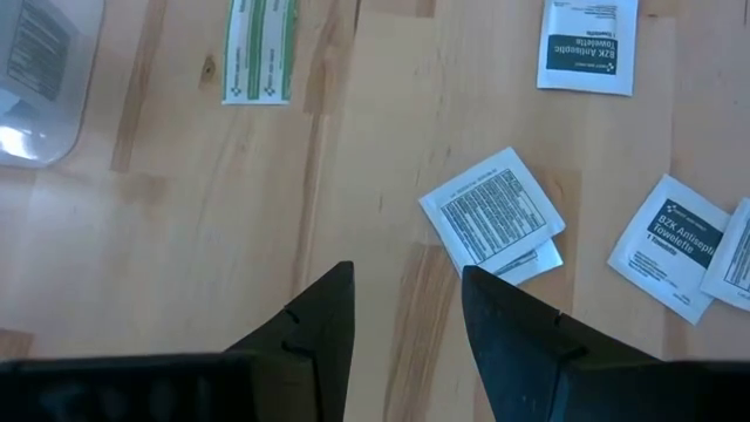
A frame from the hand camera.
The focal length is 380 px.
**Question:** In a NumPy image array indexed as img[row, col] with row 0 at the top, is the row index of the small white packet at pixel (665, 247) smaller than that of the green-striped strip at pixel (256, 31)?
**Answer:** No

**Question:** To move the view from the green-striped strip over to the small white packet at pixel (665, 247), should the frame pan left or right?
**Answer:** Right

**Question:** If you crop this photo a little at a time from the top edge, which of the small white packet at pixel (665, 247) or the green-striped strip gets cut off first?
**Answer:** The green-striped strip

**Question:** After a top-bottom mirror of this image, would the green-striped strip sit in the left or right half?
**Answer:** Left

